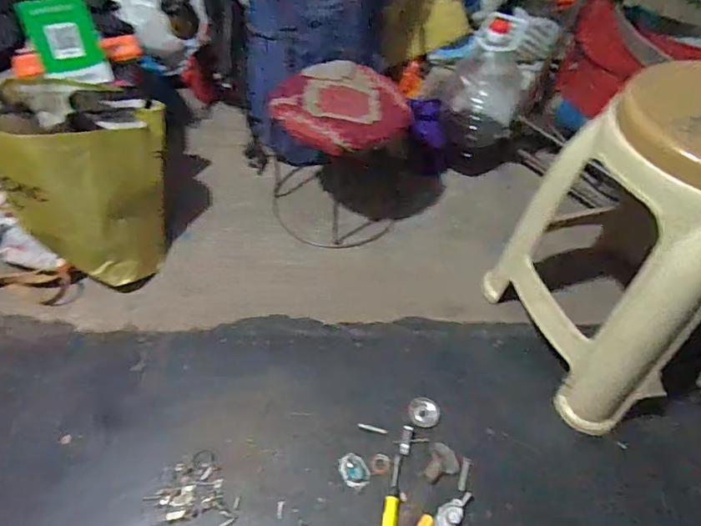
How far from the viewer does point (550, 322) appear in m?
0.758

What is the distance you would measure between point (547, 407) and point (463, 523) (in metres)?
0.231

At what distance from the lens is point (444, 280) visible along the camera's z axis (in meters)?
0.959

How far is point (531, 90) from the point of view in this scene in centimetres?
102.1

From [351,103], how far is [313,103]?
0.222 feet

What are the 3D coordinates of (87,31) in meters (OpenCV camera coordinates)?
(-0.475, -0.418, 0.873)

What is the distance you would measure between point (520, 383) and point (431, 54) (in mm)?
697

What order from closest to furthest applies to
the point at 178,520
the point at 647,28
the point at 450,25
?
the point at 178,520
the point at 647,28
the point at 450,25

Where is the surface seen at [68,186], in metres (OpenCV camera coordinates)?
(-0.441, -0.119, 0.757)

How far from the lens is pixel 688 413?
717 mm

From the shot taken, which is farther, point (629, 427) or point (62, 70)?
point (62, 70)

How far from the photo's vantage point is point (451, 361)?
2.693ft

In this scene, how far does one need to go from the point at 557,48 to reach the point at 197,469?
1.004 m

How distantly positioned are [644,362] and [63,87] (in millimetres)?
1042

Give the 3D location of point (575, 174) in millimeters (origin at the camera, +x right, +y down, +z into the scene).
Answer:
(319, -125, 685)

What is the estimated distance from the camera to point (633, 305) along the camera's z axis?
0.618 m

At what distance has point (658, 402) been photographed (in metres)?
0.729

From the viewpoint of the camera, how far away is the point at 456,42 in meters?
1.036

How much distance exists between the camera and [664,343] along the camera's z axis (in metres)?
0.622

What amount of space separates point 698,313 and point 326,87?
667mm

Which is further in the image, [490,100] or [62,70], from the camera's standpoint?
[490,100]

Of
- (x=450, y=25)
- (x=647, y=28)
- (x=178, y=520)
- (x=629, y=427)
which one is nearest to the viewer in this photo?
(x=178, y=520)

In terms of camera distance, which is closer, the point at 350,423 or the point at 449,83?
the point at 350,423
